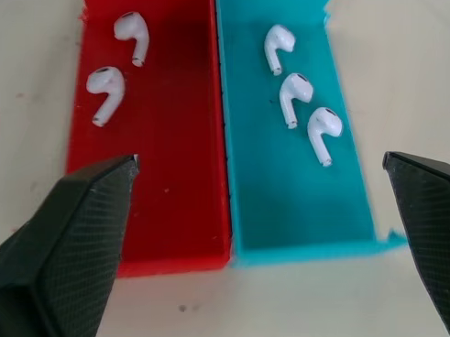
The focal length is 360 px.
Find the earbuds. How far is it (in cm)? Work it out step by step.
Pixel: (298, 93)
Endpoints: (283, 116), (304, 78)
Apparent size = sqrt((304 - 283)^2 + (116 - 78)^2) = 43 px
Actual size: about 2.7 cm
Distance = focal length * actual size / apparent size = 360 * 2.7 / 43 = 22.6 cm
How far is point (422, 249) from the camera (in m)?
0.08
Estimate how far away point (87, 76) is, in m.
0.22
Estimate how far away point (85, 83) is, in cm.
21.4
